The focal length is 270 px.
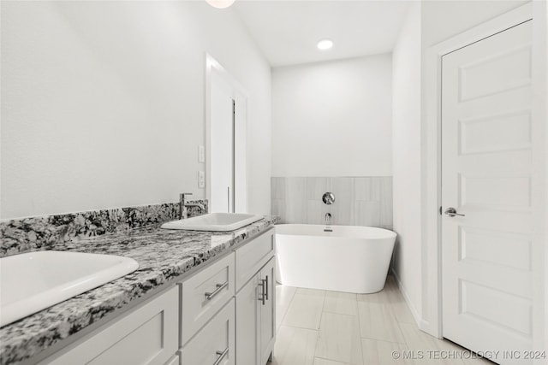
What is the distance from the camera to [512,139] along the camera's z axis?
5.08 ft

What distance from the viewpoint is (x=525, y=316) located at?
1.49 meters

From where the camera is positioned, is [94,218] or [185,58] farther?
[185,58]

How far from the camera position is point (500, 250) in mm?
1594

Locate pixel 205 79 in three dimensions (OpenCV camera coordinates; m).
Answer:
(-0.47, -0.72, 1.91)

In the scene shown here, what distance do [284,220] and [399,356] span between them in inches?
82.5

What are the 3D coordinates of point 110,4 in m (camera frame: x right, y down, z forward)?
(-0.69, -0.75, 1.15)

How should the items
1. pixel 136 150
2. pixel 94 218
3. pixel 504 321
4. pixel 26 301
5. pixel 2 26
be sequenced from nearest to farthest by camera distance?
pixel 26 301 < pixel 2 26 < pixel 94 218 < pixel 136 150 < pixel 504 321

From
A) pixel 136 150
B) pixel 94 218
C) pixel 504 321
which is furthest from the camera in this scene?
pixel 504 321

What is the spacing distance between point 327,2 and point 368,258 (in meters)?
2.33

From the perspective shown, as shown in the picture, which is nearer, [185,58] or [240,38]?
[185,58]

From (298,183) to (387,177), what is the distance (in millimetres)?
1092

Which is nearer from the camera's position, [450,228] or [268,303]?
[268,303]

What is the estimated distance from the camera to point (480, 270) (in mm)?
1684

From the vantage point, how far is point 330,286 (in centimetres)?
269

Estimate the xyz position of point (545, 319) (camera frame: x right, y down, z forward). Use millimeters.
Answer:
(1286, 648, 1294)

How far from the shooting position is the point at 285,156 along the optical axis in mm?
3643

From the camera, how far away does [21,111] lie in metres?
0.82

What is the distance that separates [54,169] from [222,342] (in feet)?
2.67

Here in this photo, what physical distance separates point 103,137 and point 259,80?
2376 millimetres

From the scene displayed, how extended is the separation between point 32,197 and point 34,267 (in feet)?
0.98

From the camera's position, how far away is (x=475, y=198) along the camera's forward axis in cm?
171

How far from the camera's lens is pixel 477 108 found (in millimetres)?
1703
